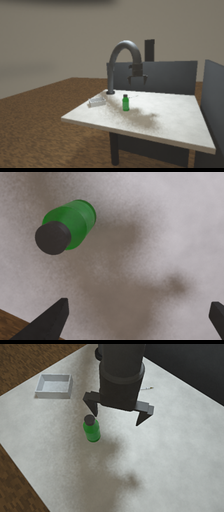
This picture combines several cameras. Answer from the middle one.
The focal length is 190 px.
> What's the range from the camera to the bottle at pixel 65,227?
~18.1cm
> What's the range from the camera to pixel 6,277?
~33.3cm
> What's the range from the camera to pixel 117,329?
~35.8cm
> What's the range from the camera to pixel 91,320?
~35.4cm
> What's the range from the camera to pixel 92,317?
~35.2cm
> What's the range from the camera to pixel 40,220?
~28.8cm
